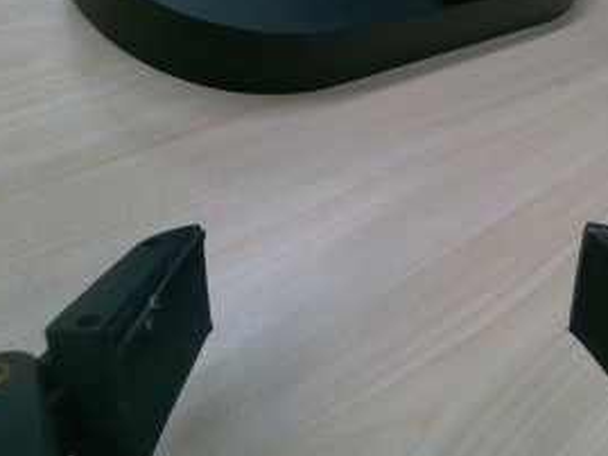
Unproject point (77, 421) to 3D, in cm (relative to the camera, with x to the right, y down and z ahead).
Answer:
(-3.0, 2.6, 6.9)

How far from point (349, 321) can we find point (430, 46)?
0.430 feet

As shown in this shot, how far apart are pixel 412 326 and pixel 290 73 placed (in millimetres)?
100

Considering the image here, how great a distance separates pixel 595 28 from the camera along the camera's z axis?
0.858 ft

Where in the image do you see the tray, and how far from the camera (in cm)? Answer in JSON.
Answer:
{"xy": [317, 53], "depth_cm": 17.6}

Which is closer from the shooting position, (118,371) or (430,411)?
(118,371)

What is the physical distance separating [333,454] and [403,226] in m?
0.078

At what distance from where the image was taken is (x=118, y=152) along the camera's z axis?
6.49 inches

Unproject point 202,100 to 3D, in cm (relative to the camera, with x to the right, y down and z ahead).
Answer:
(-3.7, -4.7, 18.2)

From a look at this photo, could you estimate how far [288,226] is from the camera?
0.163 meters

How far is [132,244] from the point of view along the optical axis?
0.494 feet

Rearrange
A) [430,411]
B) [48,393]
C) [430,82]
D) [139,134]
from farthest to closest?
[430,82] → [139,134] → [430,411] → [48,393]

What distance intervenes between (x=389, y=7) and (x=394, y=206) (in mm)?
113

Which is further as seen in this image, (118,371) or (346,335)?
(346,335)

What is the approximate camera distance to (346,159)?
18.2 cm

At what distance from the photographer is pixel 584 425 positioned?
14.6cm

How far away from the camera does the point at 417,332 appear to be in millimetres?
153

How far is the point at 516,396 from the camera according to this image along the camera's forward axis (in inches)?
5.81
